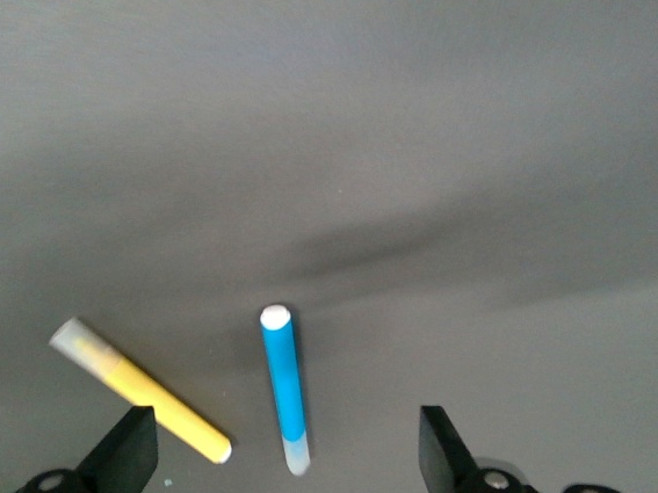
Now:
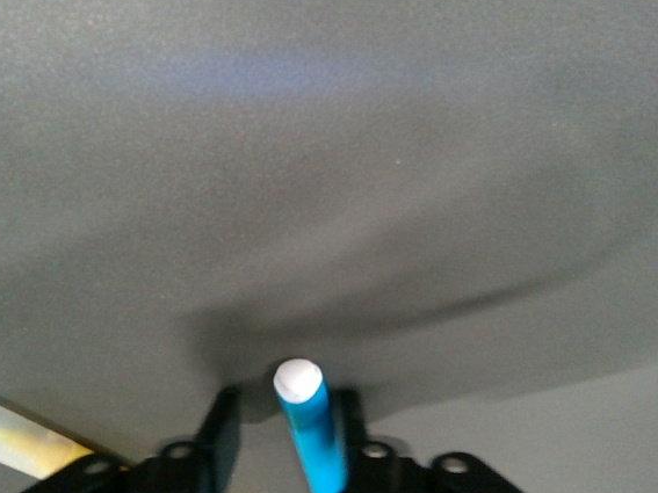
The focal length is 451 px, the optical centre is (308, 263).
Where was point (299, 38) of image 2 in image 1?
[291, 124]
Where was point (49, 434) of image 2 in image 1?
[108, 348]
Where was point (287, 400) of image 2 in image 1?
[268, 329]
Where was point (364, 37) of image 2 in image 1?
[323, 126]
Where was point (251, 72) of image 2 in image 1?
[266, 137]
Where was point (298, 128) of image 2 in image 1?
[287, 167]
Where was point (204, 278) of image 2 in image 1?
[226, 247]
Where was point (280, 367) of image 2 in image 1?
[266, 309]
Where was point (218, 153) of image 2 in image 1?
[244, 176]
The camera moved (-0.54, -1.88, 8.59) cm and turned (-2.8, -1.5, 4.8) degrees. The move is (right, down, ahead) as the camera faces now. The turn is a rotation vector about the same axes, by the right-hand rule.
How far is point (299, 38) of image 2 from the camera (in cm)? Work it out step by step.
In image 1: (291, 124)
Lens distortion: small
Without the rotation = (291, 124) rotated by (2.8, 1.5, -4.8) degrees = (290, 101)
Shift in y = 101 - 38 = 63 px
Pixels from centre = 101 - 263 = -162 px
Depth = (focal length * move down - pixels from centre * move ahead) / shift = (451 * (-1.88) - (-162) * 8.59) / 63 = (-847.88 - (-1391.58)) / 63 = 543.7 / 63 = 8.6 cm
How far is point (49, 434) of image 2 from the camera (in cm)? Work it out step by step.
In image 1: (108, 348)
Lens distortion: small
Without the rotation = (108, 348) rotated by (2.8, 1.5, -4.8) degrees = (130, 340)
Shift in y = 340 - 434 = -94 px
Pixels from centre = 340 - 263 = 77 px
Depth = (focal length * move down - pixels from centre * move ahead) / shift = (451 * (-1.88) - 77 * 8.59) / (-94) = (-847.88 - 661.43) / (-94) = -1509.31 / (-94) = 16.1 cm
